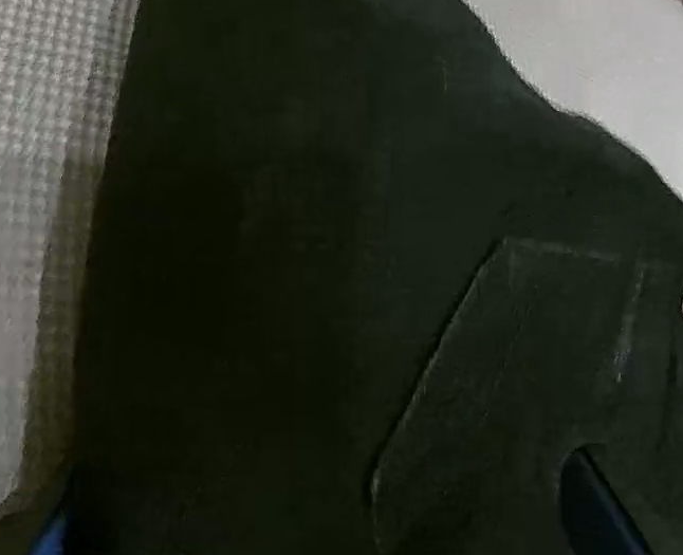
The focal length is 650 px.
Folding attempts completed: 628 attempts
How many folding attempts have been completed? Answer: 628 attempts
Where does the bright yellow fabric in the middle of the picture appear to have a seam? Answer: The fabric is very dark, not yellow.
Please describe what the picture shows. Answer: The picture shows a close view of a very dark piece of fabric with a pocket-like stitched panel, lying beside a pale material with a fine grid texture.
Seen from the camera, which is farther off, the folded black pants at (339,351) or the surface at (69,522)? Answer: The folded black pants at (339,351) are further away.
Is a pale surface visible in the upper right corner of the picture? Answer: Yes, a pale surface is visible in the upper right corner.
Can you tell how far the surface at (406,229) is from the camera? Roughly is fine. Answer: I'd estimate 13 cm.
